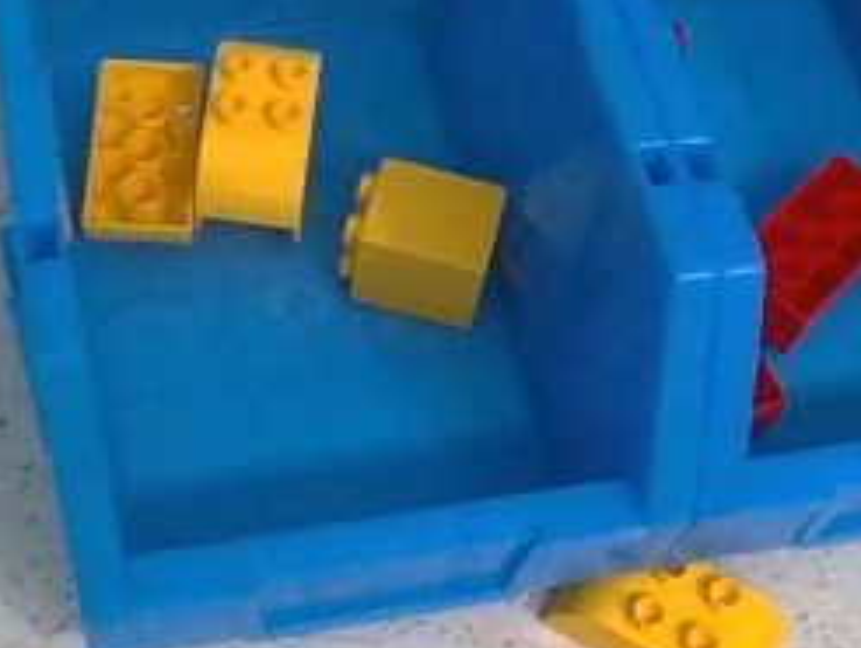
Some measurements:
To shift a digital zoom from framing the yellow lego near (691, 628) to framing the yellow brick near (264, 99), which horizontal direction must the view pan in the image, left or right?
Left.
To crop this photo so the yellow lego near (691, 628) stays in but the yellow brick near (264, 99) is cut off, which side should I trim from, right or left?
Left.
